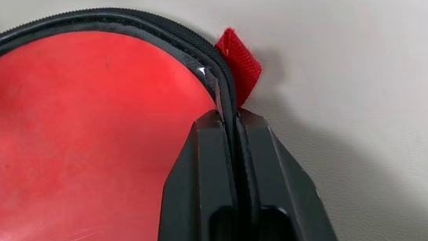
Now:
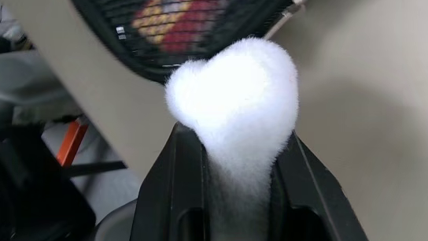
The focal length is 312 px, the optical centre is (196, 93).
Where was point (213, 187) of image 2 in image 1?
on the gripper
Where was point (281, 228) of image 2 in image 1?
on the gripper
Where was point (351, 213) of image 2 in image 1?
on the gripper
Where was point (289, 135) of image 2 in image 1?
on the gripper
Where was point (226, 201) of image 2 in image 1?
moved
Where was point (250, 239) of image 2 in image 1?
out of view
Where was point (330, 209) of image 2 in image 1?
on the gripper
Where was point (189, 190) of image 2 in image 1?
on the gripper
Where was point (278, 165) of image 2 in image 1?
on the gripper
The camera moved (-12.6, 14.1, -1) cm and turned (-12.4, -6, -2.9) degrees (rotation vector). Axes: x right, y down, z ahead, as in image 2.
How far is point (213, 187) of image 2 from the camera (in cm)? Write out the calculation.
Match in image 1: it moves with the camera, so can't triangulate
Estimated depth ≈ 7.0 cm
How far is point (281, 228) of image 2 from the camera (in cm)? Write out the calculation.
Match in image 1: it moves with the camera, so can't triangulate
Estimated depth ≈ 6.2 cm
